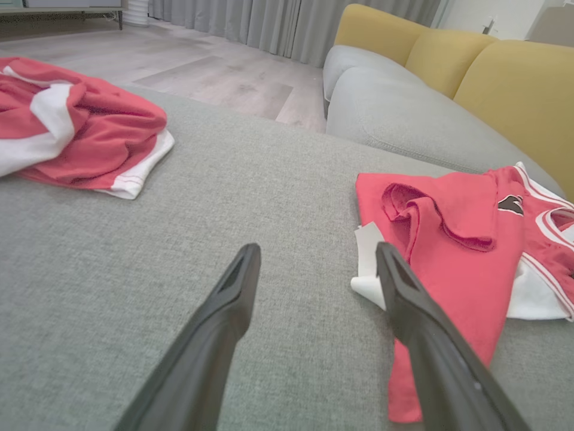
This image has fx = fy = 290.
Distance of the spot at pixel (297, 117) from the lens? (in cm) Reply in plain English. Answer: In camera coordinates, the spot at pixel (297, 117) has a depth of 167.1 centimeters.
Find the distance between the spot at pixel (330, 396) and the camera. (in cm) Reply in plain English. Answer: The camera is separated from the spot at pixel (330, 396) by 13.2 centimeters.
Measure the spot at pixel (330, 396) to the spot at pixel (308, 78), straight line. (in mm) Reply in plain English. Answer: The real-world distance between the spot at pixel (330, 396) and the spot at pixel (308, 78) is approximately 2875 millimeters.
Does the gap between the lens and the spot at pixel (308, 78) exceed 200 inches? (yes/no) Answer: No
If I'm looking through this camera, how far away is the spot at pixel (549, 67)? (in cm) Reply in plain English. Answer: In this image, the depth of the spot at pixel (549, 67) is roughly 86.3 centimeters.
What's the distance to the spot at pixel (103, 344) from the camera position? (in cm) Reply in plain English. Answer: The spot at pixel (103, 344) sits 13.5 centimeters from the camera.
